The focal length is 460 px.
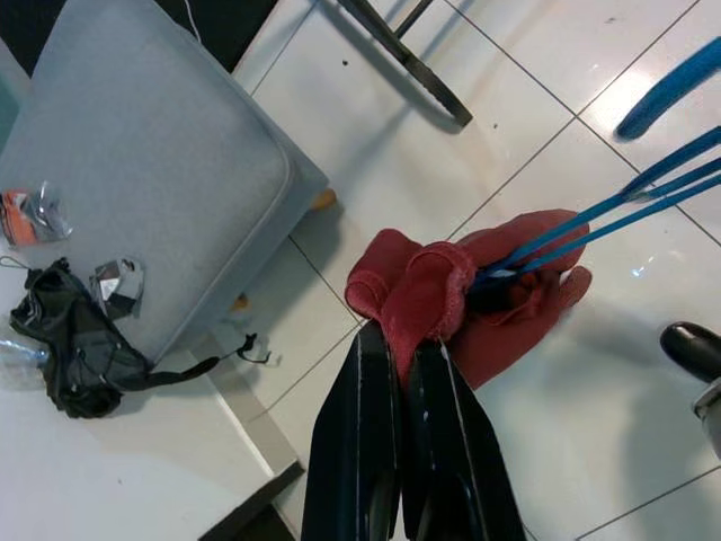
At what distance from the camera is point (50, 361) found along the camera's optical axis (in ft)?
2.625

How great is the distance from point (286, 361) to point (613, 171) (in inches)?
31.68

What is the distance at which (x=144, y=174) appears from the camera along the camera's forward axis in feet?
2.449

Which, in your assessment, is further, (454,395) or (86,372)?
(86,372)

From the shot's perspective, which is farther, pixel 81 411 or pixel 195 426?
pixel 195 426

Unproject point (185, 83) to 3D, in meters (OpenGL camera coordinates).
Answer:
(-0.277, 0.287, -0.710)

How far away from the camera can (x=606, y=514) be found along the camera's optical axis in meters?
0.847

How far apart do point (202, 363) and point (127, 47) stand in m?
0.581

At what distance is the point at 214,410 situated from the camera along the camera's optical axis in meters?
1.053

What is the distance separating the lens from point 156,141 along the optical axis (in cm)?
73.2

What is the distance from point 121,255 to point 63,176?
0.212m

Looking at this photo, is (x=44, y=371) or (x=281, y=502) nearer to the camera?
(x=44, y=371)

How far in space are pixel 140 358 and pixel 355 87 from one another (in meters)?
0.684

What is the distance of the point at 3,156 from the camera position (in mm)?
934

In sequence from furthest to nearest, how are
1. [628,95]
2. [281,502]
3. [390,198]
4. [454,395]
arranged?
[281,502]
[390,198]
[628,95]
[454,395]

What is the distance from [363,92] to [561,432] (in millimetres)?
788

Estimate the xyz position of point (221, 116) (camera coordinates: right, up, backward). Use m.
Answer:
(-0.212, 0.226, -0.682)

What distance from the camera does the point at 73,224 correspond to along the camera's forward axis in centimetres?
83.0

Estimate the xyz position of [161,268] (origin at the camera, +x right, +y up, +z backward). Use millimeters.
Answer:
(-329, -1, -746)

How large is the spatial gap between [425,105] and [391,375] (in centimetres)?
90.6

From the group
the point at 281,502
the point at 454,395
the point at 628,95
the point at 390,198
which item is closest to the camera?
the point at 454,395

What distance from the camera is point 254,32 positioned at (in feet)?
3.609

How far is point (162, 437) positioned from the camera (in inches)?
36.40
